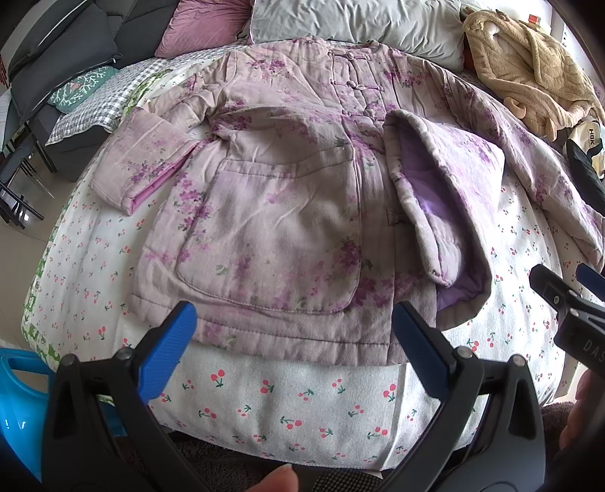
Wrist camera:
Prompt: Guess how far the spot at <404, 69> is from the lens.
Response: 45.3 cm or so.

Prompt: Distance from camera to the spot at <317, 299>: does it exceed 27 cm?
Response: No.

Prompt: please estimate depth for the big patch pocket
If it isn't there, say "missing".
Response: It's 20.3 cm away.

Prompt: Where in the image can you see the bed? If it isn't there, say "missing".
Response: <287, 409>

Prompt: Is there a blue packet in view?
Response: No.

